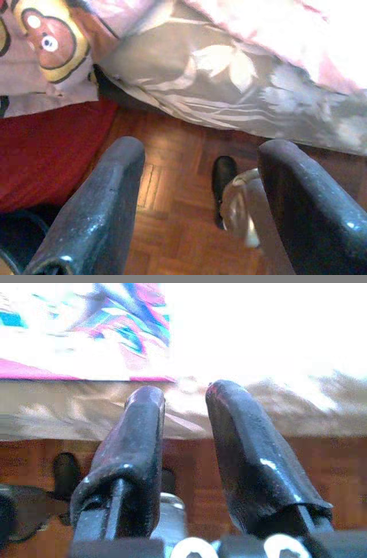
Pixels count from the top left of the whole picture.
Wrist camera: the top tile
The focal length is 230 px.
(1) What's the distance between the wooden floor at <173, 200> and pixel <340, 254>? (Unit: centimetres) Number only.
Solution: 62.3
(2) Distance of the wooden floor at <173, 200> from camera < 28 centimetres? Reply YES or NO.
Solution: NO
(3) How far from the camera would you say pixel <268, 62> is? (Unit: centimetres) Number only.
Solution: 25.1
